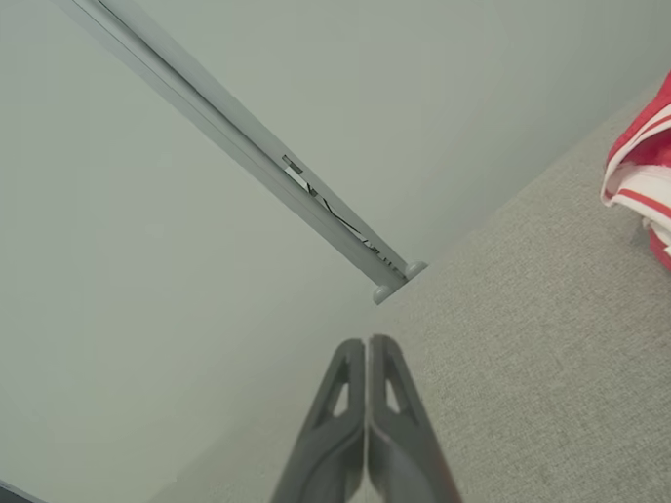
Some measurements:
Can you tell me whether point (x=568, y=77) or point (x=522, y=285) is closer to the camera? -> Point (x=522, y=285).
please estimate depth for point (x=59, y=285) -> 34.0 inches.
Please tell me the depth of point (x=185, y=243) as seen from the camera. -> 32.0 inches.
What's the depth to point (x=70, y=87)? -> 28.3 inches.
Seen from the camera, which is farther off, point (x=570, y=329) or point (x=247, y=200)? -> Point (x=247, y=200).
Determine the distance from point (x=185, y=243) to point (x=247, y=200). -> 5.3 inches.
